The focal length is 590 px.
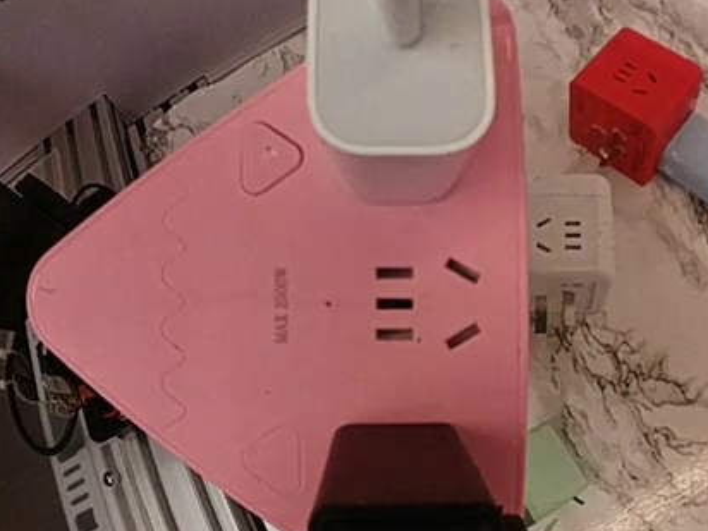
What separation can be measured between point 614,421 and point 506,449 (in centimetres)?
19.9

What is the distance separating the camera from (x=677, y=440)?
268 mm

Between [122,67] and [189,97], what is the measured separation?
9.7 centimetres

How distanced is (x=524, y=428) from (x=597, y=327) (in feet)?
0.690

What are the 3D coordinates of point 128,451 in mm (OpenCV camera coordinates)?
(-150, 122, 362)

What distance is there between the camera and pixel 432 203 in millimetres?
120

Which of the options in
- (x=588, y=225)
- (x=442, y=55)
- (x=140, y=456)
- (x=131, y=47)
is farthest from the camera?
(x=131, y=47)

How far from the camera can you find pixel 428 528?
73 mm

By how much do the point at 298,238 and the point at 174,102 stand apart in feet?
1.439

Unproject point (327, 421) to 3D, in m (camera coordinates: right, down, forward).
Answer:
(-0.006, 0.032, 0.121)

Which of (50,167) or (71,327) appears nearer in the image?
(71,327)

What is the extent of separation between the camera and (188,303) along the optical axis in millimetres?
123

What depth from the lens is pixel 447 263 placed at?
0.400 ft

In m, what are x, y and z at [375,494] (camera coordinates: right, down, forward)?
(0.003, 0.033, 0.081)

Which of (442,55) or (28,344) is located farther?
(28,344)

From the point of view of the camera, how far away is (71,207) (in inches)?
12.62

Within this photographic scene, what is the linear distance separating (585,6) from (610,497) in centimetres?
34.5

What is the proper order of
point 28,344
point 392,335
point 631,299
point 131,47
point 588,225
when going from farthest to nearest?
point 131,47 → point 28,344 → point 631,299 → point 588,225 → point 392,335

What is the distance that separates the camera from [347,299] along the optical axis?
0.398 feet

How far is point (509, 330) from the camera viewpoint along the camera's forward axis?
12.0 cm

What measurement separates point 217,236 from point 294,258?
0.057 ft

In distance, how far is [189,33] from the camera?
0.518m

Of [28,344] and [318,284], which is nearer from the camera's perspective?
[318,284]
